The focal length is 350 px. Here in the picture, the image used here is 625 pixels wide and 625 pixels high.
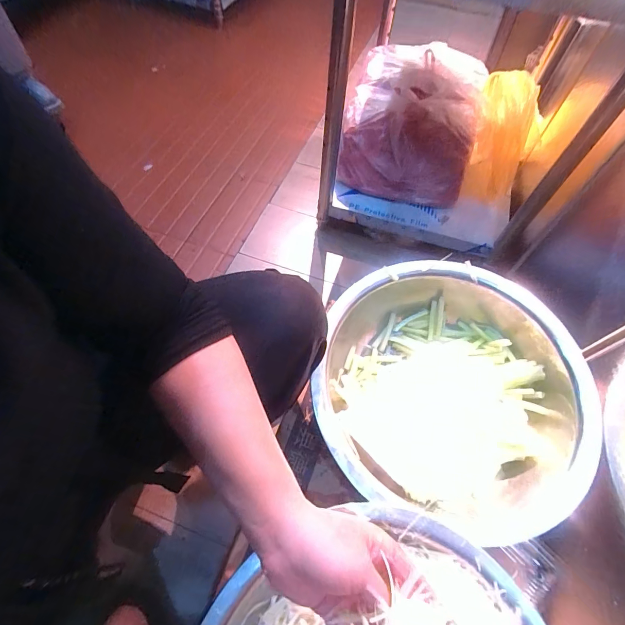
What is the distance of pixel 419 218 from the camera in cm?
92.8

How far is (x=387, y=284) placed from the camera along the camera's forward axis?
0.510 m

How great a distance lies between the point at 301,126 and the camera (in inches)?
47.76

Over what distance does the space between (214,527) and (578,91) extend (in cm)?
120.7

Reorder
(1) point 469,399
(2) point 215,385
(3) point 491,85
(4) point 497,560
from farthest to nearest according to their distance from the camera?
(3) point 491,85, (1) point 469,399, (4) point 497,560, (2) point 215,385

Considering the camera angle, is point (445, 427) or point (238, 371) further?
point (445, 427)

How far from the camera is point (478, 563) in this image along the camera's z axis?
1.134 ft

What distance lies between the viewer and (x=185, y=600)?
595 millimetres

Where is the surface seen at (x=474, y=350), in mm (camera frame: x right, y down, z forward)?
(241, 56, 528)

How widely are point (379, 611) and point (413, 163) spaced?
2.749ft

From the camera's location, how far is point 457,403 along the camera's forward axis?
0.505 meters

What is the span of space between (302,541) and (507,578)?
223mm

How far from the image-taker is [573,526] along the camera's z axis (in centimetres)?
42.2

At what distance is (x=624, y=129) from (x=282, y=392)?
2.265 ft

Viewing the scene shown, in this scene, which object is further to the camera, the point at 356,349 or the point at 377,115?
the point at 377,115

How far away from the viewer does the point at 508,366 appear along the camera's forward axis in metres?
0.497

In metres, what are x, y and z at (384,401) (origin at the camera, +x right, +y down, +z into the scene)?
(0.104, 0.128, 0.512)

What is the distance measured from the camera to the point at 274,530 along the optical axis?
0.874ft

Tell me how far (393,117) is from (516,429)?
0.695m

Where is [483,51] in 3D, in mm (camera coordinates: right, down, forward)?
(769, -1174, 1593)

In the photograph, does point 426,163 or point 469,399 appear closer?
point 469,399

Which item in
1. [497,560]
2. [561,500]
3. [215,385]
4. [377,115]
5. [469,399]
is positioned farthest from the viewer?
[377,115]

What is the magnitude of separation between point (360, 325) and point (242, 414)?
0.274 metres
